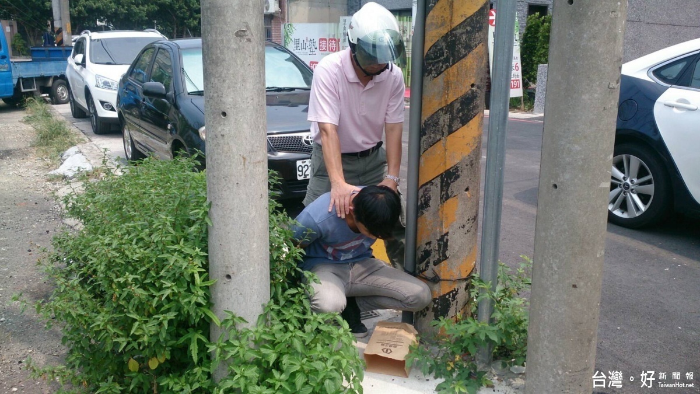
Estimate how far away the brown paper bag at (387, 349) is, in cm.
297.9
